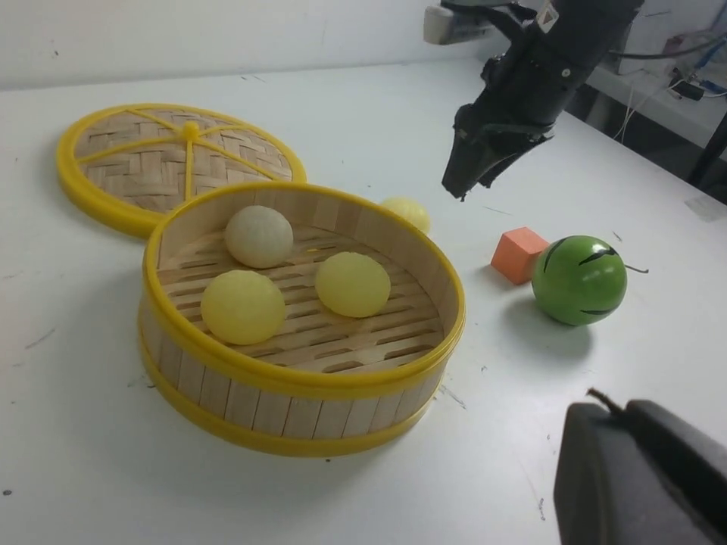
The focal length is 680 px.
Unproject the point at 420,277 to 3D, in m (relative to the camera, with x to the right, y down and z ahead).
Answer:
(0.045, 0.004, 0.543)

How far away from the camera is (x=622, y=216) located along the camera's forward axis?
856mm

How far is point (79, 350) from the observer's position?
1.498ft

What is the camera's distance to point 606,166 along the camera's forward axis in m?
0.98

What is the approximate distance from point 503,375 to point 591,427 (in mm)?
454

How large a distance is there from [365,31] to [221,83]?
0.869 feet

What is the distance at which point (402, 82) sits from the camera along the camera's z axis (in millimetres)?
1066

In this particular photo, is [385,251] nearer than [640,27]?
Yes

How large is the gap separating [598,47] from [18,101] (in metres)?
0.58

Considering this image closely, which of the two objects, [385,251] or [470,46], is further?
[470,46]

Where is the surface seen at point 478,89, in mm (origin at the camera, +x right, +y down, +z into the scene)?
(188, -298, 1125)

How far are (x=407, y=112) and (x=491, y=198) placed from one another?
0.764 feet

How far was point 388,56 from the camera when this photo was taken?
1.10 meters

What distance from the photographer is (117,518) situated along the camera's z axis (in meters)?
0.37

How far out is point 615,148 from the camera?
105.2cm

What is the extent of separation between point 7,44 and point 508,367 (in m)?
0.60

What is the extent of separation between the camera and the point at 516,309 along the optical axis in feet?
2.06

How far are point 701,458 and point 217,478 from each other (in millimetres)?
347

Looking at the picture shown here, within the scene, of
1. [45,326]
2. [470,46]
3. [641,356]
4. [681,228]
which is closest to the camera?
[45,326]

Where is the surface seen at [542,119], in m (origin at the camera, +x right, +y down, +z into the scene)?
(0.131, -0.112, 0.506)

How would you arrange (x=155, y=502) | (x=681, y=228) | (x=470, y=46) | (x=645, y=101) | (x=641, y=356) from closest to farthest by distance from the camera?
(x=155, y=502) → (x=641, y=356) → (x=681, y=228) → (x=470, y=46) → (x=645, y=101)

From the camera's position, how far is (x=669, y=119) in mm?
1358

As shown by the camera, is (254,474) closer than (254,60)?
Yes
